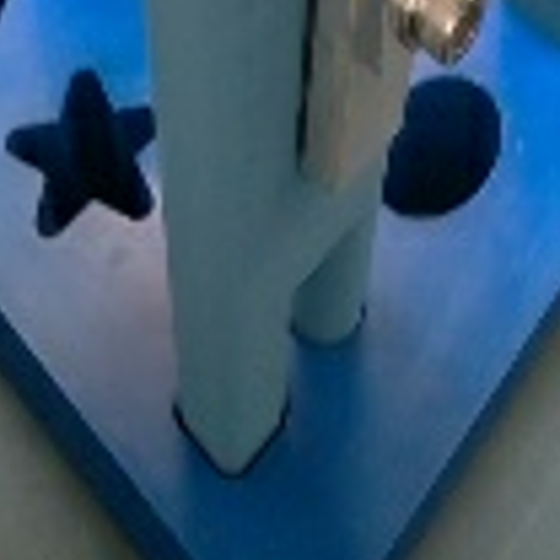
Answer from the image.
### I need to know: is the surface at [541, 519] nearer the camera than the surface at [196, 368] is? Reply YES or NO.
NO

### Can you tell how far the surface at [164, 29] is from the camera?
13.0 centimeters

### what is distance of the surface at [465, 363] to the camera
21.1 centimeters

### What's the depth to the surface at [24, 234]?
22.1 centimeters

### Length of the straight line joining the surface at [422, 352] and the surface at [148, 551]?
8.1 centimeters

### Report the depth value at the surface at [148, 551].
22.1 centimeters

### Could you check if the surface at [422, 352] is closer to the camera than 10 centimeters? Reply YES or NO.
NO

